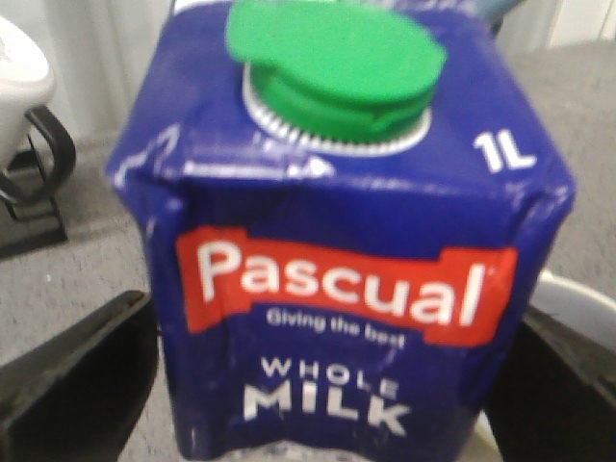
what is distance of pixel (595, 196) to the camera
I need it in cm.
39.9 centimeters.
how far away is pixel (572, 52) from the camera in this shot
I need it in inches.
27.7 inches.
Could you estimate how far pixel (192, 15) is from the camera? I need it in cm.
9.1 centimeters.
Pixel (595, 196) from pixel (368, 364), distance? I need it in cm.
39.6 centimeters.
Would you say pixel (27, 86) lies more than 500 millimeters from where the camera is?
No.
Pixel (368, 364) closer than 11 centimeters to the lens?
Yes.
